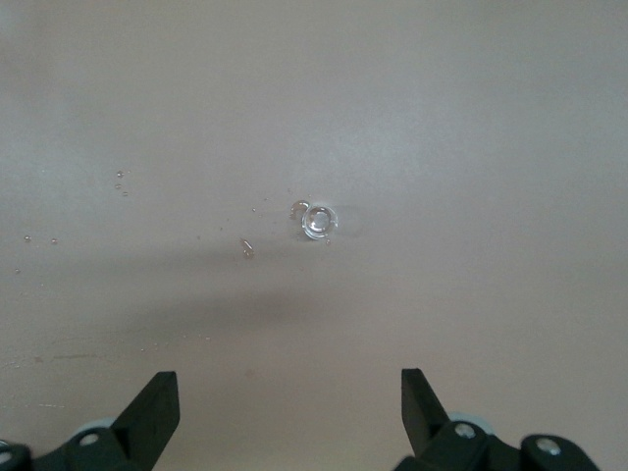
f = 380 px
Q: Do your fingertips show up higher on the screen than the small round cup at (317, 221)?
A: no
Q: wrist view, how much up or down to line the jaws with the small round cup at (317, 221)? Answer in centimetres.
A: 3.4 up
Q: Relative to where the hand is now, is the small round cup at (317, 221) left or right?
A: right
